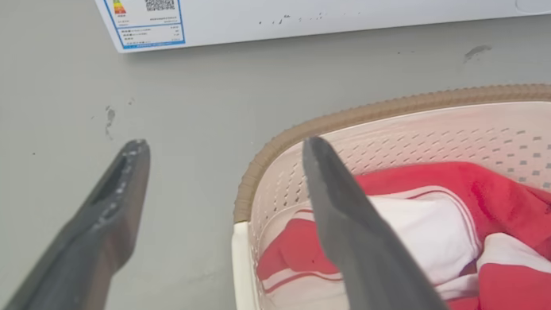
Tell me if pixel (498, 98) is nearer to the camera than 60 cm. Write 1 for yes and 0 for no.
1
Let me check the distance from pixel (304, 112) to pixel (243, 141). Tell me briefly.
Approximately 7.8 cm.
depth of pixel (485, 211)
Tell me briefly.
About 37.4 cm.
Taking 20 cm as the threshold, is pixel (526, 194) beyond it from the camera? Write 1 for yes and 0 for no.
1
Please report the distance between the lens and pixel (243, 141). Tell me briefly.
43.0 cm or so.
Which object lies further away from the lens, pixel (351, 63) or pixel (473, 186)? Tell me briefly.
Pixel (351, 63) lies farther out.
How far does the camera sit from pixel (304, 112)? Tell me briefly.
About 44.7 cm from the camera.
